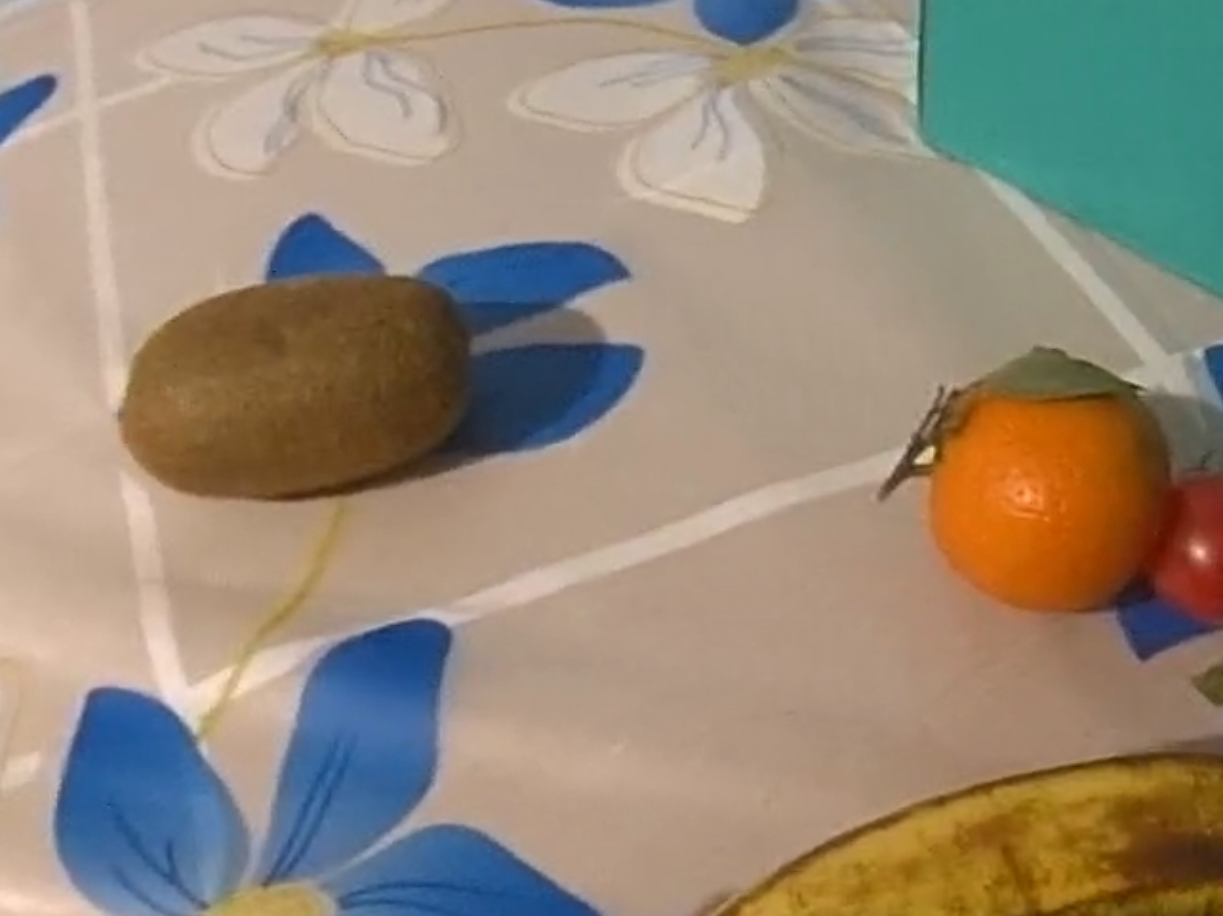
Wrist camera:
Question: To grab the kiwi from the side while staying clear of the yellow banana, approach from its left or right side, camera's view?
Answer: Left

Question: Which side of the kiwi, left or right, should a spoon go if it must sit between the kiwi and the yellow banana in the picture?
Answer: Right

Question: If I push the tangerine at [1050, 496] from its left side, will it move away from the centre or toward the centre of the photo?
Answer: Away from the centre

